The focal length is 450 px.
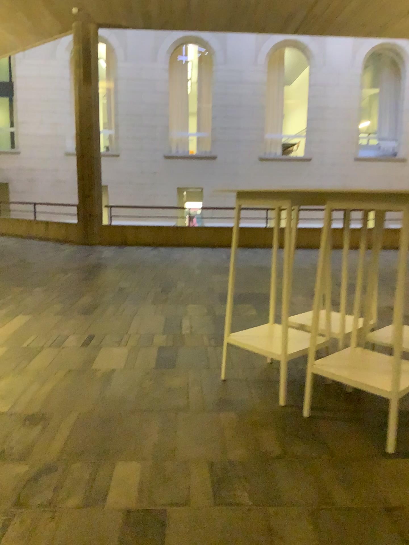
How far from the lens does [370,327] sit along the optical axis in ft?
9.04

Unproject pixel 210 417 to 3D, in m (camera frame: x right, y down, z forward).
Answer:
(0.04, 0.79, 2.37)

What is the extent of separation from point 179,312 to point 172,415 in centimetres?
204

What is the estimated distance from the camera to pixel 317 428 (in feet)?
7.43

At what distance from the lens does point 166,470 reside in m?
1.89

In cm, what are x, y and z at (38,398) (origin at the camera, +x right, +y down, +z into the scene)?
(-94, 75, 256)

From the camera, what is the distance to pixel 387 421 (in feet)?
6.58

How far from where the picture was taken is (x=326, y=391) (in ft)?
8.77

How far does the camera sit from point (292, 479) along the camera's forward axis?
1.85 metres

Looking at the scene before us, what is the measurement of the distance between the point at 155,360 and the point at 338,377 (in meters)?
1.39

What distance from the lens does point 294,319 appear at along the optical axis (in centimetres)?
297

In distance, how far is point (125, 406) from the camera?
8.11ft

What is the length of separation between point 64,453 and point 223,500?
29.7 inches

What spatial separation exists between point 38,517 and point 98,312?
285 centimetres

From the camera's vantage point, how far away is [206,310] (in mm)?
4484

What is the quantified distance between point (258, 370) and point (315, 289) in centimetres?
92

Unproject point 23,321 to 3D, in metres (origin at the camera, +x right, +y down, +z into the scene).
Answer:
(-1.61, 0.49, 4.05)

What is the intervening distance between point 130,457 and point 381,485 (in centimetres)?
105
